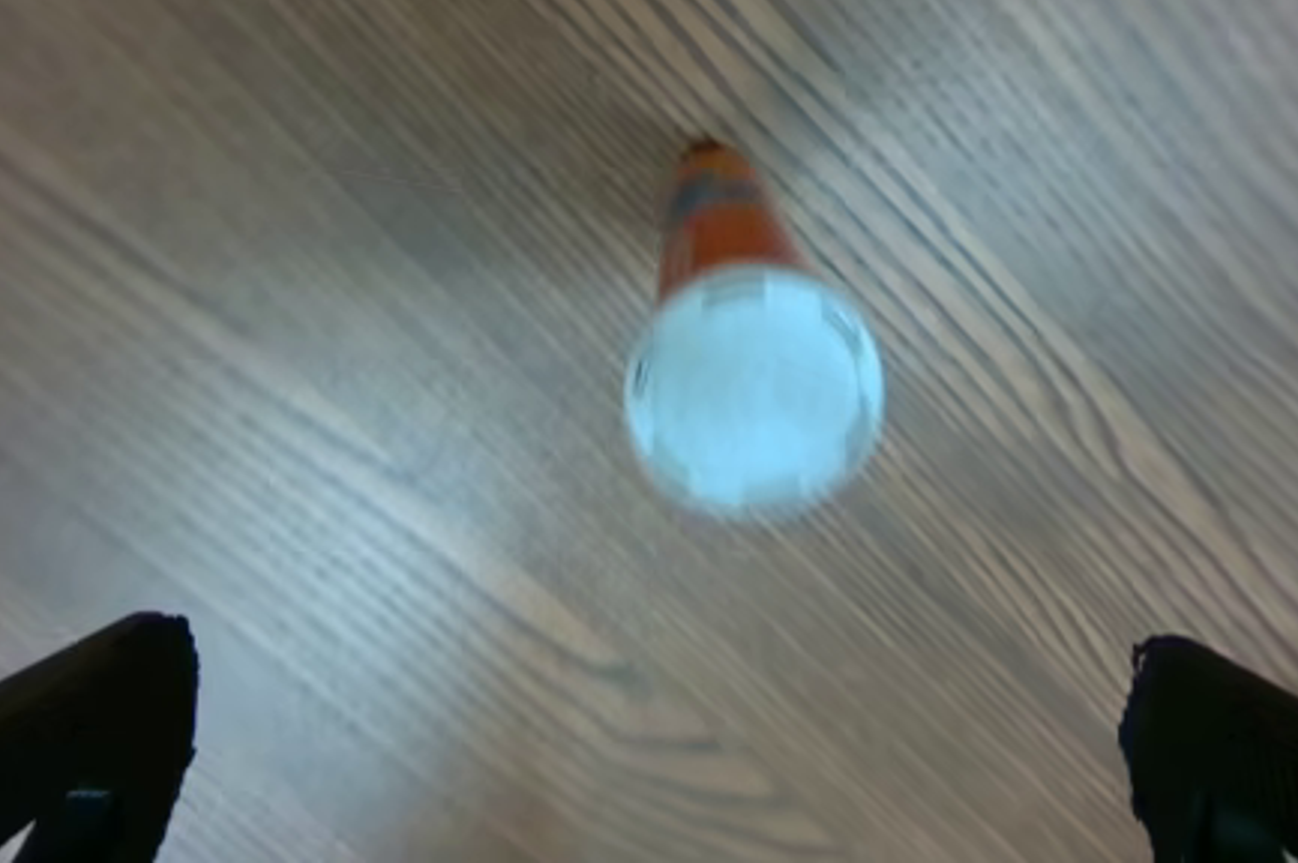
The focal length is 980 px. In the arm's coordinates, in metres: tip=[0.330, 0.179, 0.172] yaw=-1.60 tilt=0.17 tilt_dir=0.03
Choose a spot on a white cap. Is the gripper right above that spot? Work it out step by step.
White cap: pixel (756, 388)
Spot straight below the gripper: (661, 272)
Offset right in the picture ≈ 0.012 m
Offset up in the picture ≈ 0.017 m (as if seen from straight overhead; perspective puts the point's pixel below the landing spot)
Picture right, in the arm's axes = (cos(yaw), sin(yaw)) = (cos(-1.60), sin(-1.60)) = (-0.029, -1.000)
Picture up, in the arm's axes = (-sin(yaw), cos(yaw)) = (1.000, -0.029)
Move = offset right · picture right + offset up · picture up = 0.012 · (-0.029, -1.000) + 0.017 · (1.000, -0.029) = (0.017, -0.012) m
Target = tip + move = (0.330, 0.179) + (0.017, -0.012) = (0.347, 0.167) m
Length of the move = √(0.017² + (-0.012)²) = 0.021 m
Lined up (within 0.02 m)? 0.021 ≥ 0.02, so no
